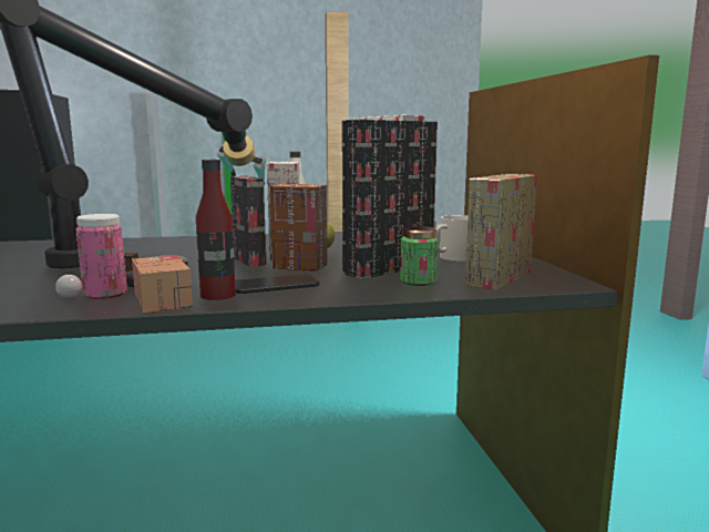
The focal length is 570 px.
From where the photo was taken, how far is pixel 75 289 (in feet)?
3.157

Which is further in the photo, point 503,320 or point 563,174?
point 503,320

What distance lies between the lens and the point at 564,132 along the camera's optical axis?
1180 millimetres

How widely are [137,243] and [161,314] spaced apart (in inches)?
26.42

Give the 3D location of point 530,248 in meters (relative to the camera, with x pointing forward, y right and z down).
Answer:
(1.139, 0.349, -0.034)

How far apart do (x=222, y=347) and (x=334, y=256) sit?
1342 millimetres

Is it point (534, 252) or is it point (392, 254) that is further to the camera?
point (534, 252)

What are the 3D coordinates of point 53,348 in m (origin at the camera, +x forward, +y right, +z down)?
(2.482, -1.302, 0.357)

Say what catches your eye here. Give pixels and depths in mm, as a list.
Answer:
- box (500, 229): 1006 mm
- mug (453, 237): 1266 mm
- jar (419, 256): 1037 mm
- ball (69, 286): 954 mm

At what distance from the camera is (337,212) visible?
274.4 centimetres

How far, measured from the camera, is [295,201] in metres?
1.149

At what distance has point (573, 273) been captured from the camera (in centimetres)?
116.9

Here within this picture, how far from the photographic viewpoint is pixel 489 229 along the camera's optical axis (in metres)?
1.011

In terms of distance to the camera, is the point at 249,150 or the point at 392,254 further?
the point at 249,150

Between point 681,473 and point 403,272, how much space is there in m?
1.086

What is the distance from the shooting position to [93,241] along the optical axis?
94.0cm

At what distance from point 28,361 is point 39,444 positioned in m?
0.759

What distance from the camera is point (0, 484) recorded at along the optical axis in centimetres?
150.3
